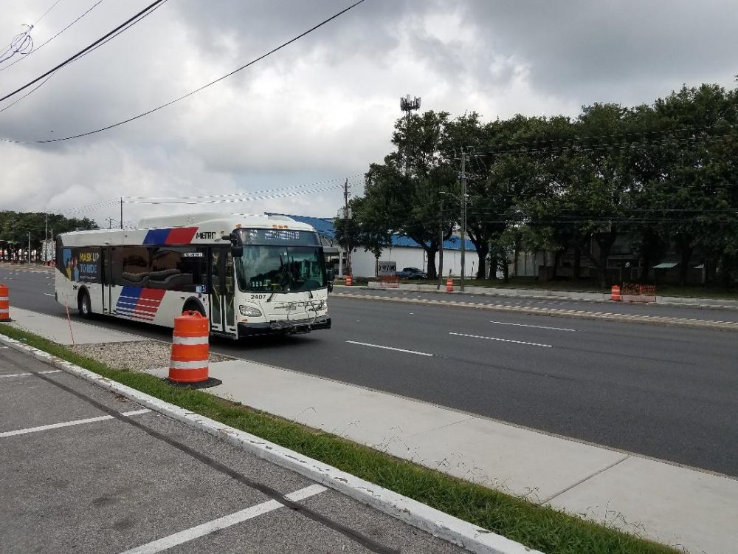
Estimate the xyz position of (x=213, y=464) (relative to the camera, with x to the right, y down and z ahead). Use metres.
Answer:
(-1.42, 1.71, 5.26)

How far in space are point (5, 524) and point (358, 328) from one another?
12.8m

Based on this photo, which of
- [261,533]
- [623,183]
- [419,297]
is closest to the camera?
[261,533]

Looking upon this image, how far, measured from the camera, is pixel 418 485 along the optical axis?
4.57 metres

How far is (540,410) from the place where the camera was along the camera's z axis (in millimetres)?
7656

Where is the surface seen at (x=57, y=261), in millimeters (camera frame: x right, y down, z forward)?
(-10746, -548, 19875)

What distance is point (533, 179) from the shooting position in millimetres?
47812

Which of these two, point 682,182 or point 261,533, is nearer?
point 261,533

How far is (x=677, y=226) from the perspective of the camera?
39031 millimetres

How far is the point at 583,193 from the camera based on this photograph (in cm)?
4241

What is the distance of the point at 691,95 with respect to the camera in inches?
1639

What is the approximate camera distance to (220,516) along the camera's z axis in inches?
165

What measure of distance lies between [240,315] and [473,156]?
1763 inches

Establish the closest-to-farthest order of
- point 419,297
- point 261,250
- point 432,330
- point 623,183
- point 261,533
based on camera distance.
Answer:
1. point 261,533
2. point 261,250
3. point 432,330
4. point 419,297
5. point 623,183

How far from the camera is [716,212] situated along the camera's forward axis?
1449 inches

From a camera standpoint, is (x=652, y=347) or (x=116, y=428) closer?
(x=116, y=428)

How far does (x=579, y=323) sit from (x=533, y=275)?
52003 millimetres

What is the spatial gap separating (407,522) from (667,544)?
1742mm

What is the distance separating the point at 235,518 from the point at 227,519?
0.19 feet

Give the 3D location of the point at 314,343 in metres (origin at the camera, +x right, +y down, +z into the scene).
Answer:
(-1.28, 1.56, 13.59)

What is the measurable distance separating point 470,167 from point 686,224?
20.7 metres

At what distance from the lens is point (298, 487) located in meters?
4.71

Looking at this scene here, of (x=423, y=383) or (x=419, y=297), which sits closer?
(x=423, y=383)
